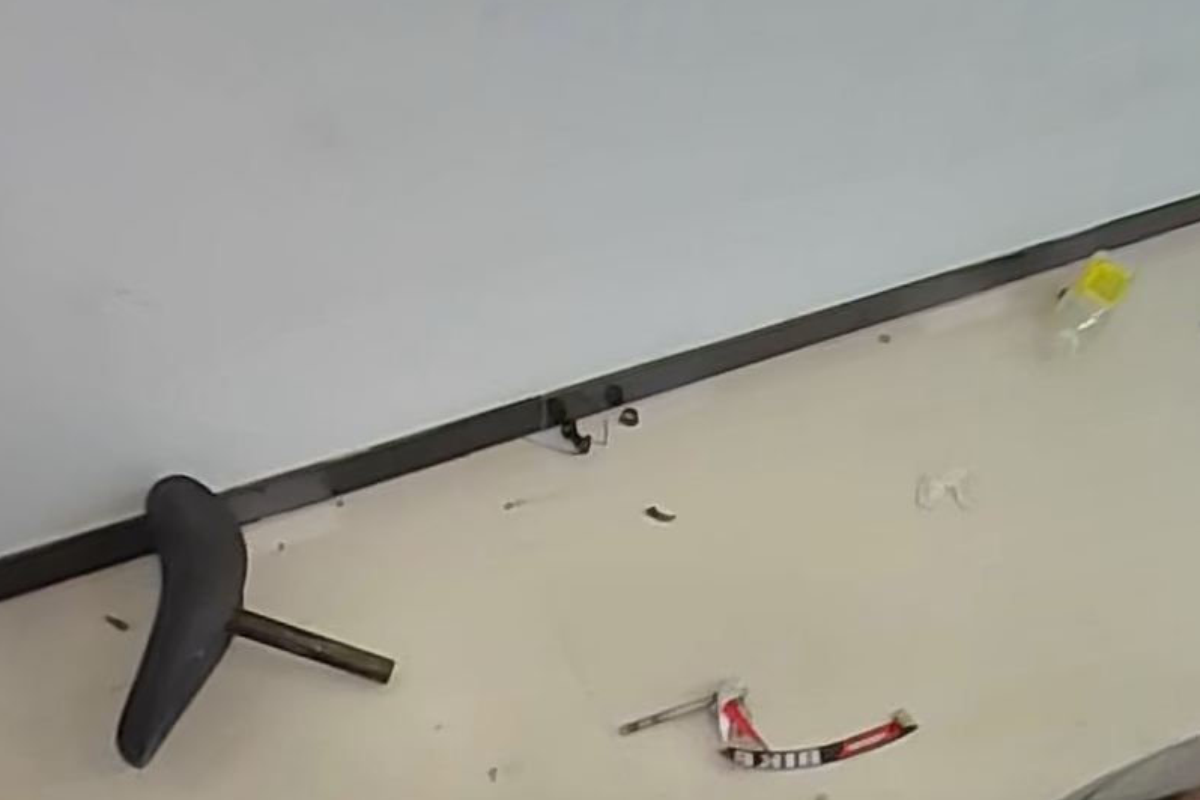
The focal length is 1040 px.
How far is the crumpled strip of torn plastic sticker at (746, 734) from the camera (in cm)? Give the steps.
Endpoints: (619, 734), (917, 725)
Actual span: about 24.6 cm
Span in the image = sqrt((917 - 619)^2 + (734 - 725)^2) = 298 px
Depth = focal length * actual span / span in the image = 1040 * 24.6 / 298 = 85.9 cm
